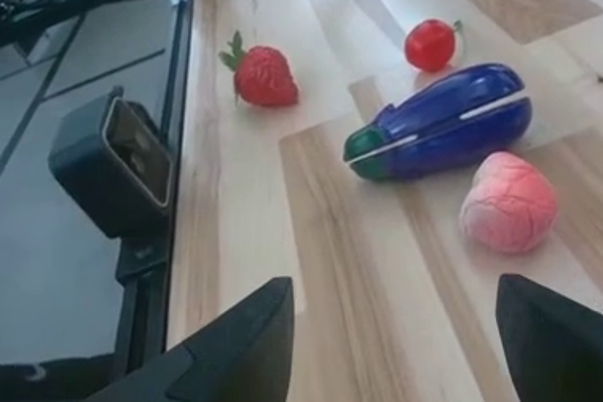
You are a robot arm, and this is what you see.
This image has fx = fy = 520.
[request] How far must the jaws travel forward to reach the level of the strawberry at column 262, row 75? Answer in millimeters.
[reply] 185 mm
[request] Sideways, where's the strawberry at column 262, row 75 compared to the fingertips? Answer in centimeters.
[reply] left by 5.6 cm
